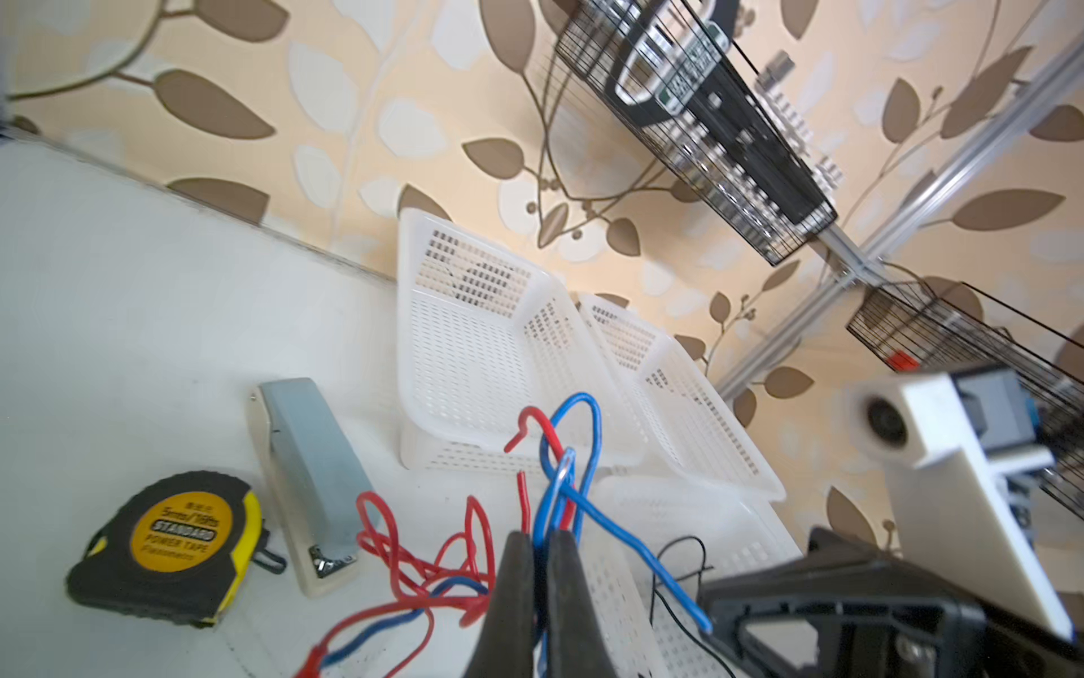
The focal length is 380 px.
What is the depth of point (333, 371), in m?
0.38
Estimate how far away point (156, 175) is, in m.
0.45
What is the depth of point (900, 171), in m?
0.67
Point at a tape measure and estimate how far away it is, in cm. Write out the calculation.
Location: (164, 566)
Endpoints: (129, 500), (218, 617)
Apparent span = √((218 - 129)² + (617 - 500)²) = 147 px
Physical span ≈ 7.8 cm
Depth = focal length × physical span / apparent span = 380 × 7.8 / 147 = 20.2 cm
